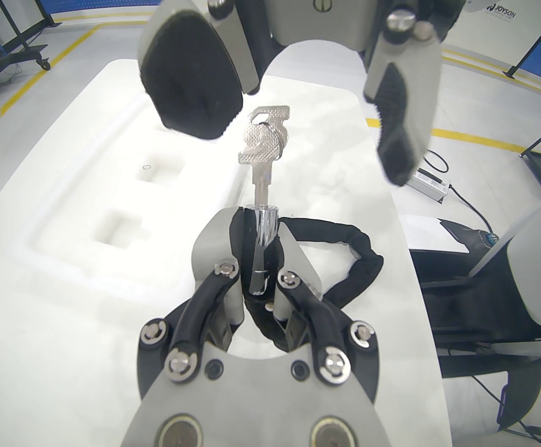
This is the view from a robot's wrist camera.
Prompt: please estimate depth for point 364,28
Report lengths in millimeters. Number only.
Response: 82

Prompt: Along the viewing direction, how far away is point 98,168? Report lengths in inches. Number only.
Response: 10.2

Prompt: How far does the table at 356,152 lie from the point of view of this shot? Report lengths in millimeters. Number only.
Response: 378

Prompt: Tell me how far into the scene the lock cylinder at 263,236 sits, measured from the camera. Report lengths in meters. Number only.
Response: 0.115

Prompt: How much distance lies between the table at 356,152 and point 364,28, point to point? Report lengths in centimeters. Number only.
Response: 33.1

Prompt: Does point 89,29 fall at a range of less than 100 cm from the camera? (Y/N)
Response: N

